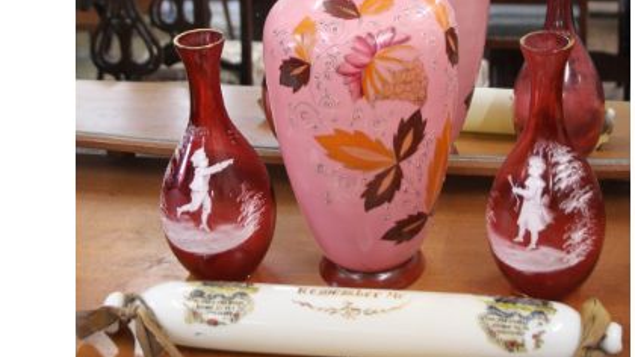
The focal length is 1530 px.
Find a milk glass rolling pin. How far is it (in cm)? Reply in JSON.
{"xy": [369, 322], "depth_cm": 111.5}
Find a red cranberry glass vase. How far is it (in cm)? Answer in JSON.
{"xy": [545, 188], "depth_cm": 112.9}
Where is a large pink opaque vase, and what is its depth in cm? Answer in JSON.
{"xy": [363, 97], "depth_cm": 111.3}
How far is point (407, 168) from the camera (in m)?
1.149
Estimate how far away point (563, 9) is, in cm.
130.8
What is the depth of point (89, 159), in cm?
150.7
